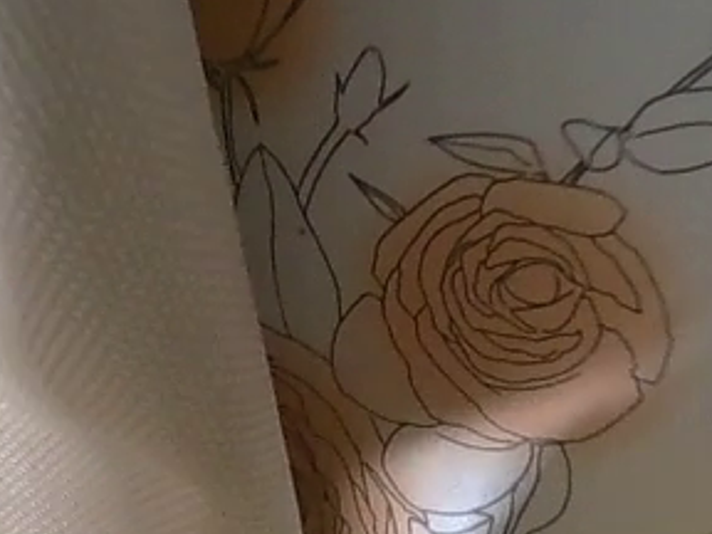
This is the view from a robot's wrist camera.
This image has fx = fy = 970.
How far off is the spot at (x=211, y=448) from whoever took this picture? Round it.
Roughly 9 centimetres from the viewpoint.
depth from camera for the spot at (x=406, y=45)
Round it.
Looks like 8 centimetres.
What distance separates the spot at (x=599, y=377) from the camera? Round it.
8 centimetres from the camera.
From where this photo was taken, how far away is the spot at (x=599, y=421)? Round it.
Around 8 centimetres.
